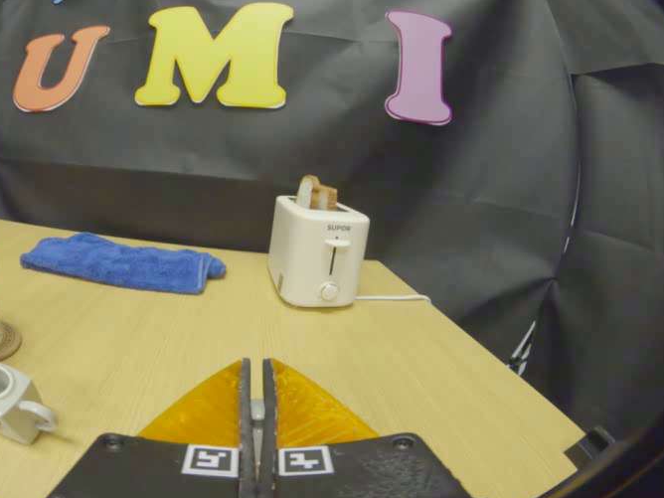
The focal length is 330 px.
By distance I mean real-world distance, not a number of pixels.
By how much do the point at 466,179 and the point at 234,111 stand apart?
1.688 feet

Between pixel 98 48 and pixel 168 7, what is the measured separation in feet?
0.711

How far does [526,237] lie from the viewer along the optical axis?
2.248 ft

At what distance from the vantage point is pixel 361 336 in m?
0.429

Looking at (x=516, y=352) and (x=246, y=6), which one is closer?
(x=246, y=6)

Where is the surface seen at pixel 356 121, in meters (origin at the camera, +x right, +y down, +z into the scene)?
(0.061, -0.286, 0.616)

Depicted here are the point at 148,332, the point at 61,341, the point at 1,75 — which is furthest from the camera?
the point at 1,75

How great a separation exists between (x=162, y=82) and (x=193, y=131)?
16.4cm

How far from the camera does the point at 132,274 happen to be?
460 millimetres

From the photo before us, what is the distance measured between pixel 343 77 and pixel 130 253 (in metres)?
0.573

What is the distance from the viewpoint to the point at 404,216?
69.7cm

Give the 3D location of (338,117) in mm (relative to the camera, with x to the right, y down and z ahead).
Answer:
(25, -295, 611)

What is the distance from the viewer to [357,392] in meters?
0.307

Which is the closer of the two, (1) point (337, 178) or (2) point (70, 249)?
(2) point (70, 249)

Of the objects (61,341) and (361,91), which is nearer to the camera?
(61,341)

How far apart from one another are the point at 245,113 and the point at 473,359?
0.640 m

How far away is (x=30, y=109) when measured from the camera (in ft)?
1.664

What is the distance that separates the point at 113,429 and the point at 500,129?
836mm

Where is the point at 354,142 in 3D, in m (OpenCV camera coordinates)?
(0.054, -0.241, 0.633)

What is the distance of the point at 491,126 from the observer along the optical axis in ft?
2.016

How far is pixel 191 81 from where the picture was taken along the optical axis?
22.50 inches

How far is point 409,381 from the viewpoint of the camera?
0.337 m

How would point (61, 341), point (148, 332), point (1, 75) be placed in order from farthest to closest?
point (1, 75), point (148, 332), point (61, 341)
